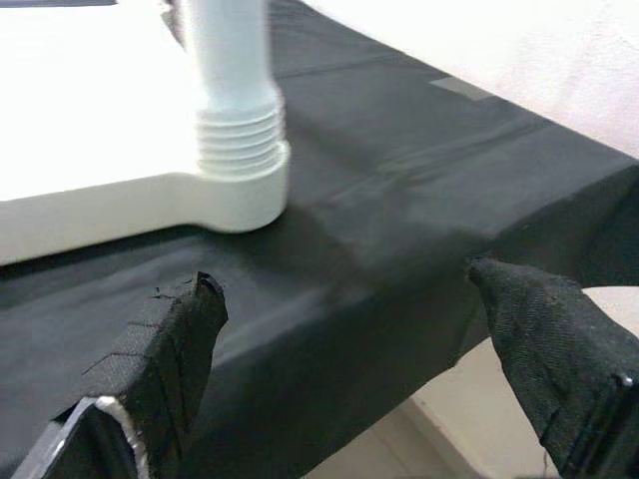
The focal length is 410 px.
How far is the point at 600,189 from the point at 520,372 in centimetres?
27.7

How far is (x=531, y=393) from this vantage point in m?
0.08

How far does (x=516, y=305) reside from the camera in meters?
0.09

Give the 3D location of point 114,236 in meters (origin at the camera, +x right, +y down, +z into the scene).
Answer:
(-0.109, -0.002, 0.212)

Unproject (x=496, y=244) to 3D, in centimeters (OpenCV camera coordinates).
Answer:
(10.4, 0.3, 24.1)

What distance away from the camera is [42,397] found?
0.488ft

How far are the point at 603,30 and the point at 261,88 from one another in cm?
32.6

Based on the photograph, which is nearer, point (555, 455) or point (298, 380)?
point (555, 455)

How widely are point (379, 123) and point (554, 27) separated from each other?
0.636 feet

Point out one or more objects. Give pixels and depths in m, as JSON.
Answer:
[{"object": "corner socket", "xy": [241, 191], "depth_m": 0.214}]

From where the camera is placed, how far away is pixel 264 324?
179 millimetres

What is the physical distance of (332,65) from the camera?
447 millimetres

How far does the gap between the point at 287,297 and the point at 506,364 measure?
0.12 meters

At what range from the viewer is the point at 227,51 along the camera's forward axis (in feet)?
0.59

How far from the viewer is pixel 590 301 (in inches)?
2.95

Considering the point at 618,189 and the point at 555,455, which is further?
the point at 618,189

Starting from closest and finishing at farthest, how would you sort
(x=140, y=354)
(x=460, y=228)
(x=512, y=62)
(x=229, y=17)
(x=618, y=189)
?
(x=140, y=354), (x=229, y=17), (x=460, y=228), (x=618, y=189), (x=512, y=62)

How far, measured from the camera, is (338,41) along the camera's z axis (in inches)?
20.23
